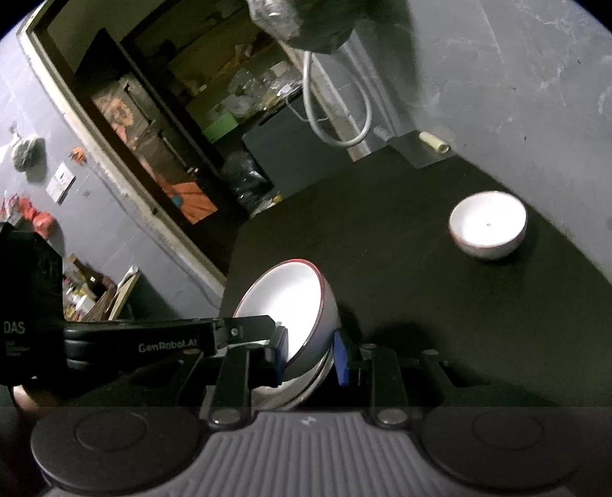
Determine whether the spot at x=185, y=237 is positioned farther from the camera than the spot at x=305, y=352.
Yes
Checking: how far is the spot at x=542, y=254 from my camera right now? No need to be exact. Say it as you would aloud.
Twenty-two centimetres
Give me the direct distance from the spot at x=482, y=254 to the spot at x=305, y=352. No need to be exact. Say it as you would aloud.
Twenty centimetres
